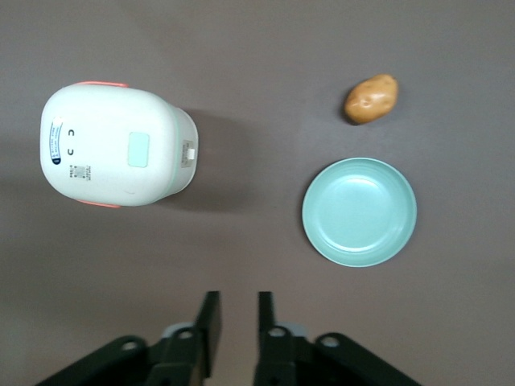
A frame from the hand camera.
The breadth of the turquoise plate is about 198 mm.
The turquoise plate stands 21 mm high.
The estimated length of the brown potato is 91 mm.
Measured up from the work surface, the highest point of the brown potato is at 52 mm.
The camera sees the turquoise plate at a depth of 564 mm.
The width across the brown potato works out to 62 mm.
